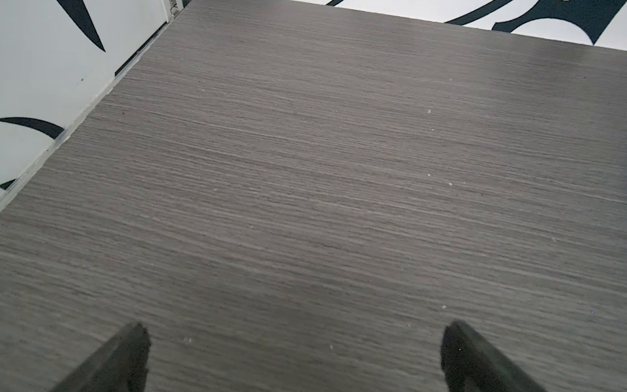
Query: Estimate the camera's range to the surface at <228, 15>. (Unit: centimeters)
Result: 34.3 centimeters
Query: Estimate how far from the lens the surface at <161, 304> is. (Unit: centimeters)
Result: 16.5 centimeters
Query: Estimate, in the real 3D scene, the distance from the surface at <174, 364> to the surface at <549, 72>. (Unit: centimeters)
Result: 40.3 centimeters
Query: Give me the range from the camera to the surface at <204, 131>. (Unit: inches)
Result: 9.4 inches
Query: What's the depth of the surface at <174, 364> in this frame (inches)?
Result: 5.9 inches
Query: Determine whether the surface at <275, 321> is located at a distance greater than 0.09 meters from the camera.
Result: yes
